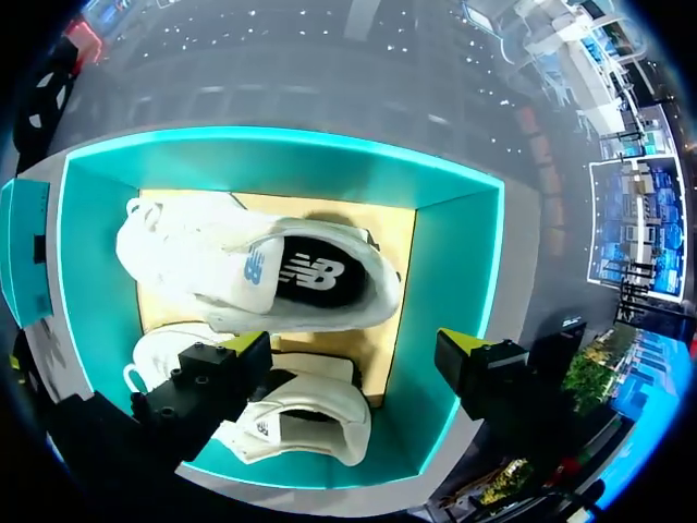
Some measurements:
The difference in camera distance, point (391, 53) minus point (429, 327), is 1.5 in.
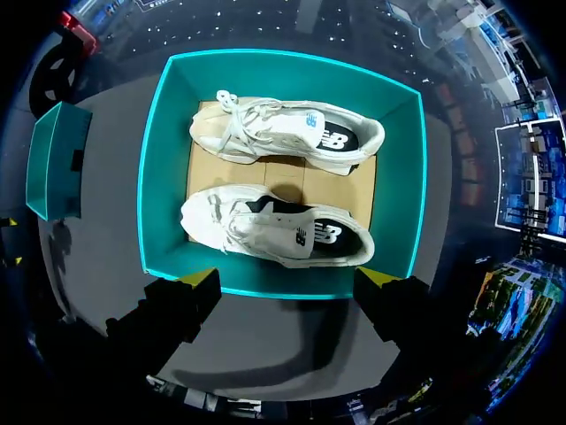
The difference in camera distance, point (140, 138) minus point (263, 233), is 2.6 in.
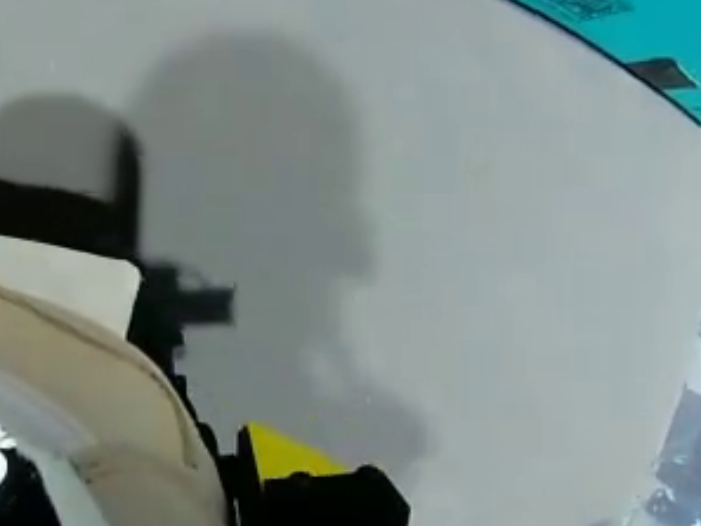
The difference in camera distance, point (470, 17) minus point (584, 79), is -1.8 in.
